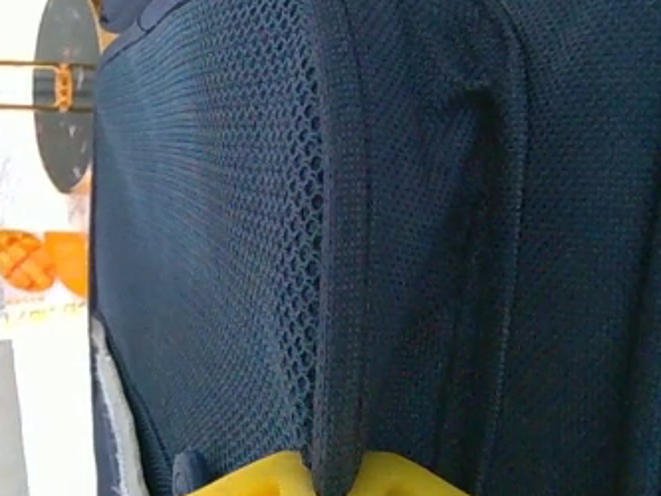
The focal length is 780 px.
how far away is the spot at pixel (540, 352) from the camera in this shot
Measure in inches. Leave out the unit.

4.3

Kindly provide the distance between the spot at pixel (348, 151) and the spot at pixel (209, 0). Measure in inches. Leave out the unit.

1.8

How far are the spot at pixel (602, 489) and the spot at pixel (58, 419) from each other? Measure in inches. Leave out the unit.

25.1

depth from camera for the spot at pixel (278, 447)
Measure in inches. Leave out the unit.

3.8

